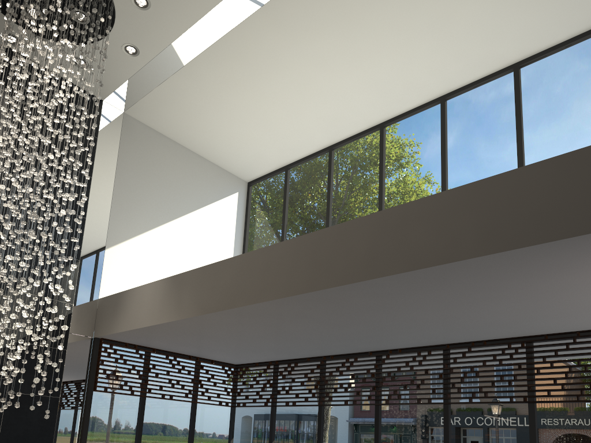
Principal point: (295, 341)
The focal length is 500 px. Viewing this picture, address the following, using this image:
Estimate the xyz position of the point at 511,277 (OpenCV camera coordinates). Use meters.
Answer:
(1.42, -0.42, 3.29)

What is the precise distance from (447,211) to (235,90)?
4.20m

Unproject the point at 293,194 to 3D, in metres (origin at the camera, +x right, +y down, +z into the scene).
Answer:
(-0.03, -2.25, 7.65)

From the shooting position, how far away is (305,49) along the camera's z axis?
18.1 feet

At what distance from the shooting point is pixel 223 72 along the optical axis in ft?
19.5

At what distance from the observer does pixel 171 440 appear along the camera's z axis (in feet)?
22.3

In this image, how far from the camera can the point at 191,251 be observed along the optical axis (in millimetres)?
7387

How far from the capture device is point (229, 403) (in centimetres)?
758

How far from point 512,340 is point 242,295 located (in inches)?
109

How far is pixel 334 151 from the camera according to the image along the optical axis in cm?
723

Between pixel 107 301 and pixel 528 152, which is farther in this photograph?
pixel 107 301

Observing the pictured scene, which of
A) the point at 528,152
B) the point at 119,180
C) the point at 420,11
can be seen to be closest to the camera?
the point at 420,11

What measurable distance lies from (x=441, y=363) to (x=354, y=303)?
1841 millimetres

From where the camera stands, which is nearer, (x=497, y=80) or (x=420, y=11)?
(x=420, y=11)

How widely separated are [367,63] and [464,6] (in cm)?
116

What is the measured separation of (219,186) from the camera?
26.0 ft

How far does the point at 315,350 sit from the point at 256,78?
3.37 m

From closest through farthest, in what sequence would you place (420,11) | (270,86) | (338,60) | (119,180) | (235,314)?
(235,314)
(420,11)
(338,60)
(270,86)
(119,180)

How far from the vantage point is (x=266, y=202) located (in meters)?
8.03

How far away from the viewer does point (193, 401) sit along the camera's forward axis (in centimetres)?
701

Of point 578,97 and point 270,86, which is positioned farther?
point 270,86

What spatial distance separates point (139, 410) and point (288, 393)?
6.48 feet

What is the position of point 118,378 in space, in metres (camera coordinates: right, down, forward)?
(-2.21, 0.47, 6.20)
